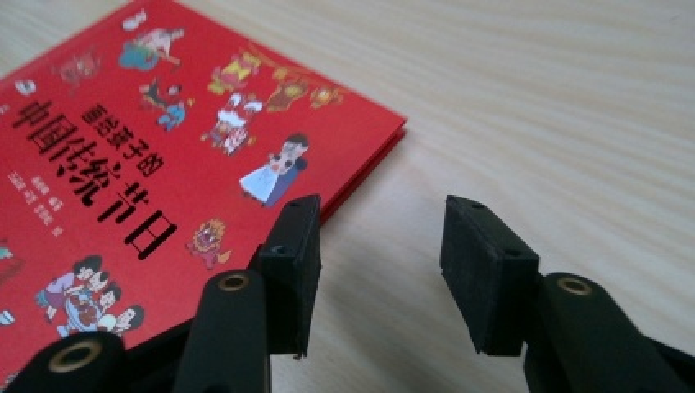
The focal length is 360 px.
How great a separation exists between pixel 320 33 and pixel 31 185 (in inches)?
5.56

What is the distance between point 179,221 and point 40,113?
3.81 inches

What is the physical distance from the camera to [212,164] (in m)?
0.132

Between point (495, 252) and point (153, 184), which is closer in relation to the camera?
point (495, 252)

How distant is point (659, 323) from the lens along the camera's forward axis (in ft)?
0.332

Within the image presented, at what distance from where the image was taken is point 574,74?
0.151 meters

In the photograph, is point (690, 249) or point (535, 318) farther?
point (690, 249)

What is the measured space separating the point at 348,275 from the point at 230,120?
7.8cm

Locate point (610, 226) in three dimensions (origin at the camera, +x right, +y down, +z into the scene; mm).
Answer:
(87, 10, 117)

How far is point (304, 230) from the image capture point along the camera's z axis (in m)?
0.078

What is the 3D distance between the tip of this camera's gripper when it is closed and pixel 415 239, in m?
0.019

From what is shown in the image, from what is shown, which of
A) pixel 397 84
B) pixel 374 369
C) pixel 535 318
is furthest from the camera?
pixel 397 84

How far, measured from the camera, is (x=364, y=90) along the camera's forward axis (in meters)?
0.158

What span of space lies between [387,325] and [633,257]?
0.080 metres

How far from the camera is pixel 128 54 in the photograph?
0.171 metres

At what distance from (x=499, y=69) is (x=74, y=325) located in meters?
0.184

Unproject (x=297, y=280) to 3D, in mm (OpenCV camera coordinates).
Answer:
(-10, 16, 69)

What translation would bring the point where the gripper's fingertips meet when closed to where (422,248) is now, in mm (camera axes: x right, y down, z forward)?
(16, 11, 7)

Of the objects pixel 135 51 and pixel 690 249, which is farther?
pixel 135 51

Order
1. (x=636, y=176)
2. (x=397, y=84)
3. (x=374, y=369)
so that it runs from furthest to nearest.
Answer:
(x=397, y=84), (x=636, y=176), (x=374, y=369)

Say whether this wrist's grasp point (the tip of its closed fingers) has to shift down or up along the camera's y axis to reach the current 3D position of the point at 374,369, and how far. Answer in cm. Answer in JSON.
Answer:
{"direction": "down", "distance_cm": 4.3}

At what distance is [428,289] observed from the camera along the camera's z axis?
11.2 centimetres

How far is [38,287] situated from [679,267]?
7.90 inches

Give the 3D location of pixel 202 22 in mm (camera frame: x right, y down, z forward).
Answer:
(-73, -88, 179)

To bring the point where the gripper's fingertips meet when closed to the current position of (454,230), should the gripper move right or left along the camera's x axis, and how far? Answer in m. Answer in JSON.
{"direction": "right", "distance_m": 0.017}

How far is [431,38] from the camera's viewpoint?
17.2 centimetres

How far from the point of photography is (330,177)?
0.124 m
